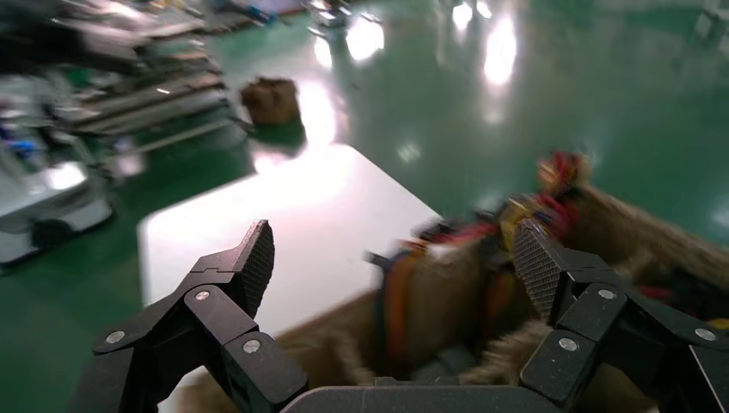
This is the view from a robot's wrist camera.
Estimate the camera's range to the blurred box at (x=448, y=301). [meters] Leave out the unit. 0.33
Along the viewing direction, how far away is the spot at (x=615, y=162) (meters)? Leave out the unit. 1.92
What's the distance from my viewpoint to the spot at (x=187, y=147) (meters)? Leave out the unit. 2.78
Which is farther out, the spot at (x=638, y=112) or the spot at (x=220, y=38)? spot at (x=220, y=38)
